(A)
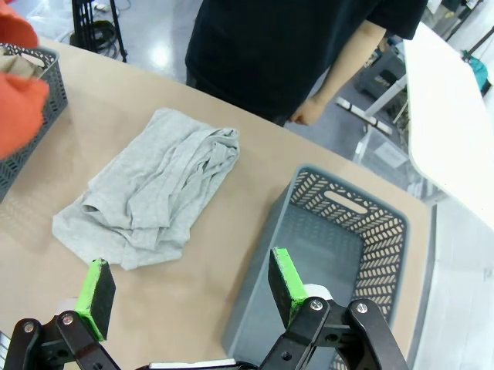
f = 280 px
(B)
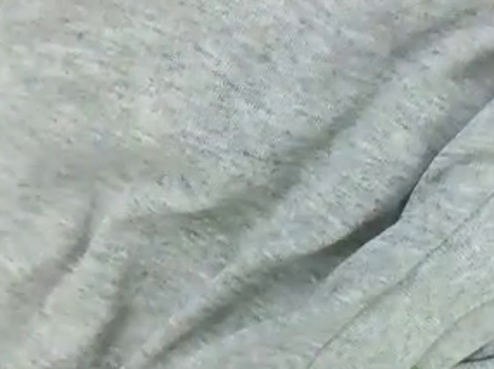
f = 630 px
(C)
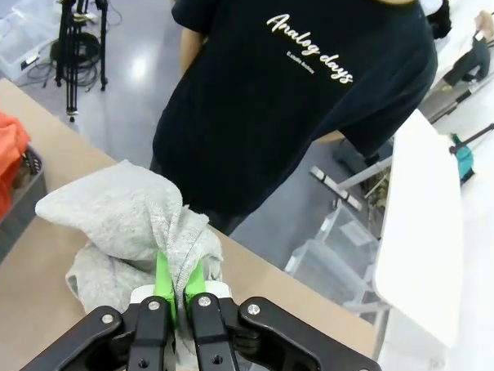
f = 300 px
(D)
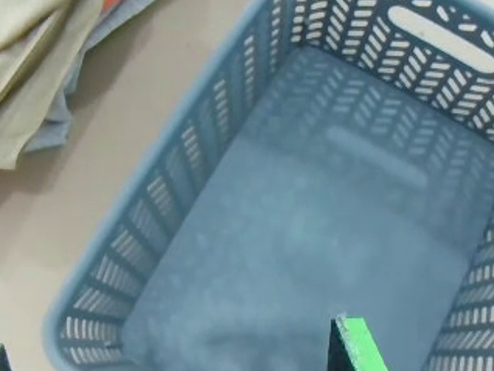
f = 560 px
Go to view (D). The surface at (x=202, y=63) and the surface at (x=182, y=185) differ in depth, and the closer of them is the surface at (x=182, y=185).
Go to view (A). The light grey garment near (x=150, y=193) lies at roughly 417 millimeters from the camera.
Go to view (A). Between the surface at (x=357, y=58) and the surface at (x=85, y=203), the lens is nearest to the surface at (x=85, y=203).
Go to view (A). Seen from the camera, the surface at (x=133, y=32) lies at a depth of 1723 millimeters.
